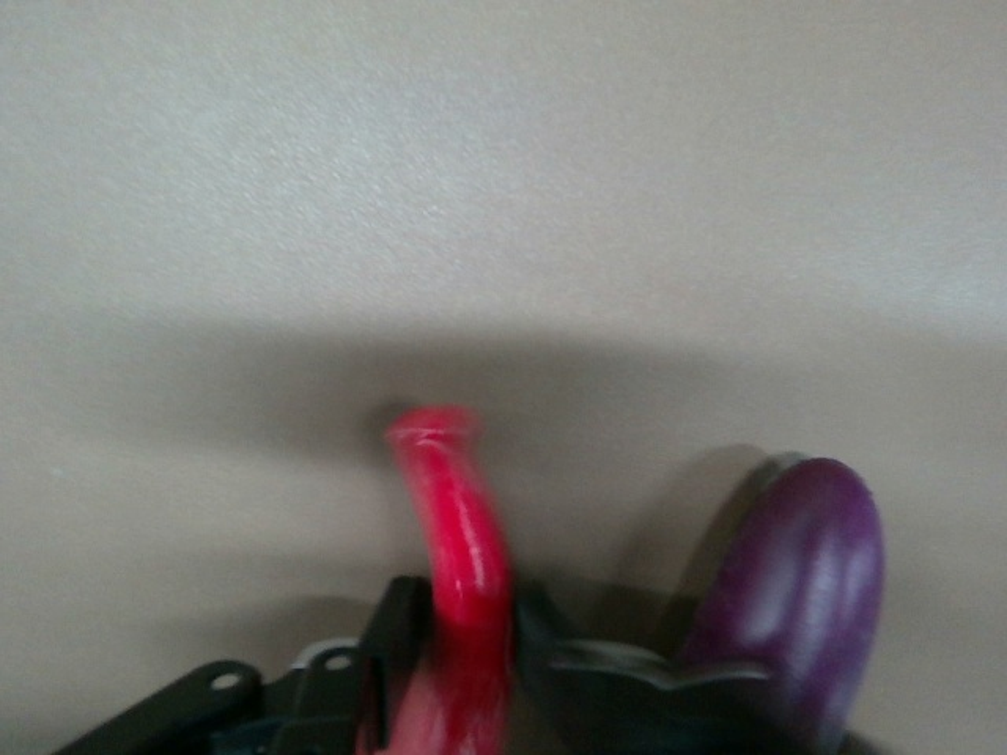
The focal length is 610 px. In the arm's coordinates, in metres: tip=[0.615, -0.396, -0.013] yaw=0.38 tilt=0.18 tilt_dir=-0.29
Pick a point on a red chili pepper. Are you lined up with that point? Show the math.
Red chili pepper: at (452, 714)
Where the gripper would land: (470, 614)
Gap right in the image: about -0.007 m
Gap up in the image: about -0.006 m
Image right, in the arm's axes = (cos(yaw), sin(yaw)) = (cos(0.38), sin(0.38)) = (0.929, 0.371)
Image up, in the arm's axes = (-sin(yaw), cos(yaw)) = (-0.371, 0.929)
Move = gap right * image right + gap up * image up = -0.007 * (0.929, 0.371) + (-0.006) * (-0.371, 0.929) = (-0.004, -0.008) m
New position = tip + move = (0.615, -0.396) + (-0.004, -0.008) = (0.611, -0.404) m
Distance to move = sqrt((-0.004)^2 + (-0.008)^2) = 0.009 m
Lined up (within 0.02 m)? 0.009 < 0.02, so yes
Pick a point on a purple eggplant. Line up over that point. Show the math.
Purple eggplant: at (792, 604)
Where the gripper would land: (470, 614)
Gap right in the image: about 0.068 m
Gap up in the image: about 0.018 m
Image right, in the arm's axes = (cos(yaw), sin(yaw)) = (cos(0.38), sin(0.38)) = (0.929, 0.371)
Image up, in the arm's axes = (-sin(yaw), cos(yaw)) = (-0.371, 0.929)
Move = gap right * image right + gap up * image up = 0.068 * (0.929, 0.371) + 0.018 * (-0.371, 0.929) = (0.056, 0.042) m
New position = tip + move = (0.615, -0.396) + (0.056, 0.042) = (0.671, -0.354) m
Distance to move = sqrt(0.056^2 + 0.042^2) = 0.070 m
Lined up before the move (within 0.02 m)? 0.070 >= 0.02, so no
